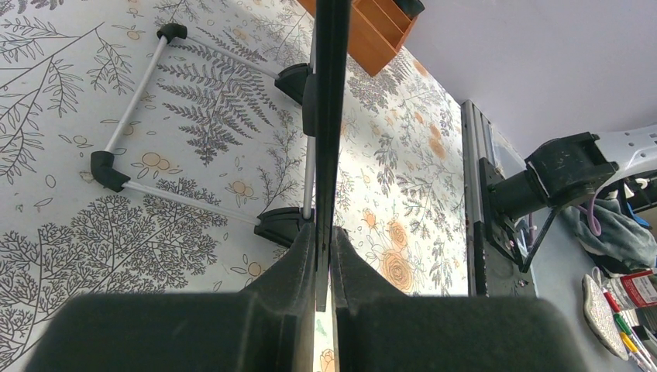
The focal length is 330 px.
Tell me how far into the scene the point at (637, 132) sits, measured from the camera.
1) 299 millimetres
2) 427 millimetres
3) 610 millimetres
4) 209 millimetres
2

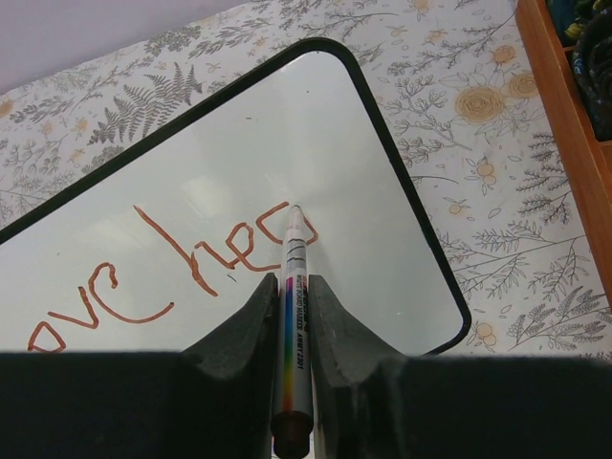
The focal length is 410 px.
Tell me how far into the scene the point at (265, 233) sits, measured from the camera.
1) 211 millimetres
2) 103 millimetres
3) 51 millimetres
1

